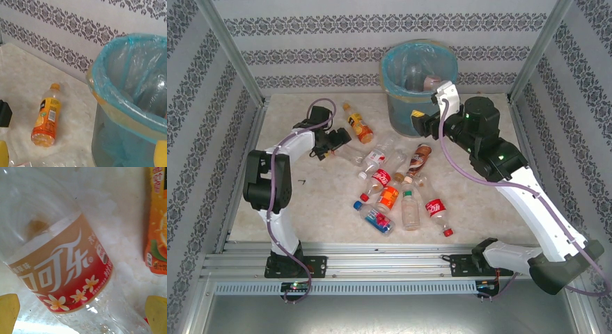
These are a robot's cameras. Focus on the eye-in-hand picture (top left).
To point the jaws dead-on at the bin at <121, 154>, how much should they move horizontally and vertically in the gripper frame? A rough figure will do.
Go 8cm to the right and 23cm down.
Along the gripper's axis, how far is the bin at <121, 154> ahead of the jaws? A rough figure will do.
Roughly 21cm ahead of the tips.
